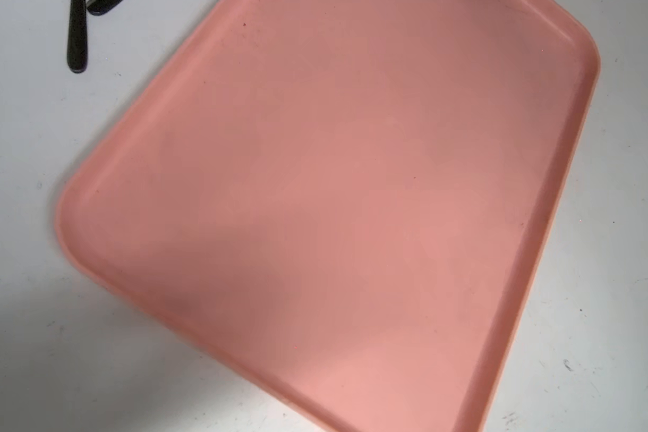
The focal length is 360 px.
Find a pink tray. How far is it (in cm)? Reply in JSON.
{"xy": [313, 200], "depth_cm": 22.8}
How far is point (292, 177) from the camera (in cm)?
22.8
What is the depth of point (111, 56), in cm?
21.5
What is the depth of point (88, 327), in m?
0.184
